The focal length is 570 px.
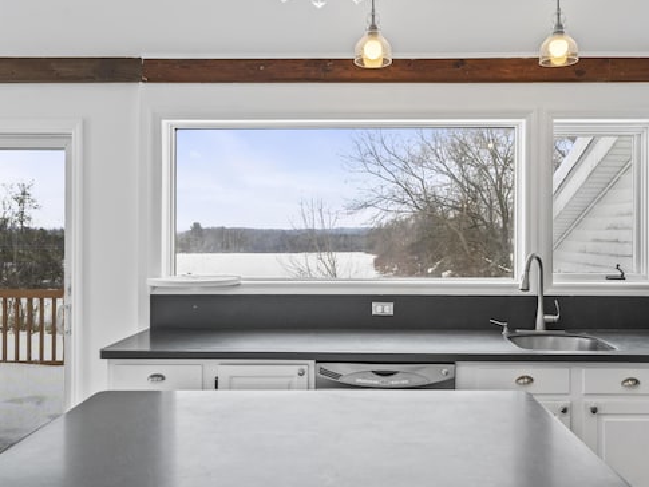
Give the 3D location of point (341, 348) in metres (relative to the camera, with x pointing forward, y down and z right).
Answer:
(2.70, 0.50, 0.08)

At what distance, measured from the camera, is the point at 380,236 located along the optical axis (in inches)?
135

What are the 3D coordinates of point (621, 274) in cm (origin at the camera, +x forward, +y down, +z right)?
(323, 19, 175)

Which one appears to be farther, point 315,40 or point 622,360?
point 315,40

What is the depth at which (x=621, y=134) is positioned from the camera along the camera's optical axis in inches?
129

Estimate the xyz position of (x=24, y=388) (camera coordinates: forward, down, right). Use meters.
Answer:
(3.46, 0.85, -1.75)

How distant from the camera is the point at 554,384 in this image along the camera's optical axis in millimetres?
2570

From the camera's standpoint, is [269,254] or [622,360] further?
[269,254]

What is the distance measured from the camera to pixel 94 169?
335cm

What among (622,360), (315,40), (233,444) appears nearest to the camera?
(233,444)

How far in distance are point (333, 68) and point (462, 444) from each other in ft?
7.94

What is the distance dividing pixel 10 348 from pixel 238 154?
1.76 meters

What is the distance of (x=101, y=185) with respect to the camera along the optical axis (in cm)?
334

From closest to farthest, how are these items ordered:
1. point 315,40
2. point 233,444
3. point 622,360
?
point 233,444
point 622,360
point 315,40

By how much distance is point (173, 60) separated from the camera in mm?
3279

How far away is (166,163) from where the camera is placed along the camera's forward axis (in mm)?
3429

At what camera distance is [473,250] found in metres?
3.36

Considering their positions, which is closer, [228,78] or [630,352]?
[630,352]

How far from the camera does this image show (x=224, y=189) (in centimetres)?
353

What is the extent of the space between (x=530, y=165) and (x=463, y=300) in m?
0.86

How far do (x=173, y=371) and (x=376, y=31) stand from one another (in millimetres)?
1778

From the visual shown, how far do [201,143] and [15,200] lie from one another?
113 centimetres

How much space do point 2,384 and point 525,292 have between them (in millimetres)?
3091
